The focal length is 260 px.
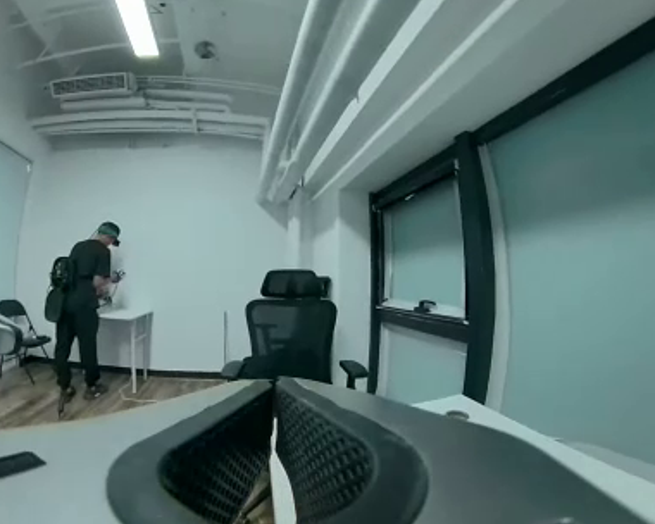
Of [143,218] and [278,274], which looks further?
[143,218]

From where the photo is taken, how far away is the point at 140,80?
1959mm

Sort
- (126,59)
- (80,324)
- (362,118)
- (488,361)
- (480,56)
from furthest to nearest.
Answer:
(126,59) > (80,324) > (362,118) > (488,361) > (480,56)

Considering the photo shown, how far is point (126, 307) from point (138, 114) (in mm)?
2099

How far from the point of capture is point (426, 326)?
58.06 inches

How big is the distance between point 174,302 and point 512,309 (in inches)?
111.81

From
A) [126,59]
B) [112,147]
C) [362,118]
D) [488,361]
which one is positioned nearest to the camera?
[488,361]

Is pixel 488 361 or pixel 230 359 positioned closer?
pixel 488 361

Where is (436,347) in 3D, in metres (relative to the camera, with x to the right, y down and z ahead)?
(0.635, 0.485, 1.452)

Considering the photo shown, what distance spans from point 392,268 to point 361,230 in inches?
14.68

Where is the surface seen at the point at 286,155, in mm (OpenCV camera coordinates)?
(-419, -1164, 2687)

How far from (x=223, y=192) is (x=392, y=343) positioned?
234.4 cm

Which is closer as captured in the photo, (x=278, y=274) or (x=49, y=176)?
(x=278, y=274)

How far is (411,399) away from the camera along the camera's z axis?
1.625m

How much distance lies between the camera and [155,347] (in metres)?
2.370

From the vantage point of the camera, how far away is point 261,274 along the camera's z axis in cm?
286.4

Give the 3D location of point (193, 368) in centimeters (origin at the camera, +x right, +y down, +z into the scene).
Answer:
(-142.8, 119.6, 250.7)

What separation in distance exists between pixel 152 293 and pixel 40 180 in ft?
6.748

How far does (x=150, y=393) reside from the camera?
1.990 meters

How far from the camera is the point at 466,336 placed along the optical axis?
117.8 centimetres

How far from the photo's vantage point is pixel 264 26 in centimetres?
181.5

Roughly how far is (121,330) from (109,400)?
830mm

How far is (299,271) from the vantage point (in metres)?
1.638
